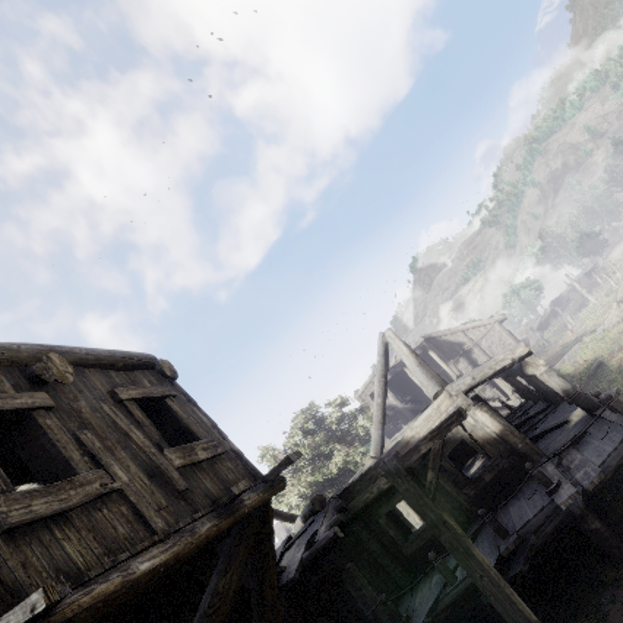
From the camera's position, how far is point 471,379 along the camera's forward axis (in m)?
12.3

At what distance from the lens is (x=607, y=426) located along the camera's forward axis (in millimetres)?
10099

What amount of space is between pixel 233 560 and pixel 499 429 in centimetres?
807

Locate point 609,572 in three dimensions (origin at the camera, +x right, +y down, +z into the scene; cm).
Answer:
(609, 536, 852)

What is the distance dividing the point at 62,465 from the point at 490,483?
10.3 m

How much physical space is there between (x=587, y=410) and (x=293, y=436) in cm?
2176

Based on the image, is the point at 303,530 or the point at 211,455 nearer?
the point at 211,455

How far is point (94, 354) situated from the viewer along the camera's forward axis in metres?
7.03

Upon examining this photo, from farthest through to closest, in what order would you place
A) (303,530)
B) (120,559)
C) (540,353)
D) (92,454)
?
1. (540,353)
2. (303,530)
3. (92,454)
4. (120,559)

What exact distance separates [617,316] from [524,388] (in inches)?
645

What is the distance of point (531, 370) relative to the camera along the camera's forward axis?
11978 millimetres

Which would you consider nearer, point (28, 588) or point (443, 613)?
point (28, 588)

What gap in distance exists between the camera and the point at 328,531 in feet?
35.3

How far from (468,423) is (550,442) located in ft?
8.99

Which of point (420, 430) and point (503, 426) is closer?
point (503, 426)

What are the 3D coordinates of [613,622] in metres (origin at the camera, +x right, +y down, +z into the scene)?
(5.43, 5.61, 7.42)

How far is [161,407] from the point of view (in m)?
7.51

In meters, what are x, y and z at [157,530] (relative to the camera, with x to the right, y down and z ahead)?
(-1.61, 2.36, 5.10)

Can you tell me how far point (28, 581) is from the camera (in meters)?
3.82

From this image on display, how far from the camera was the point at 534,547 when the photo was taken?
29.2 ft

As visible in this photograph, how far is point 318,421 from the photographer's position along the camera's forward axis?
3170cm

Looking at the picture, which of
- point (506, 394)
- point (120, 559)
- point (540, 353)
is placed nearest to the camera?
point (120, 559)

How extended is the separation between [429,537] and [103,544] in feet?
32.1
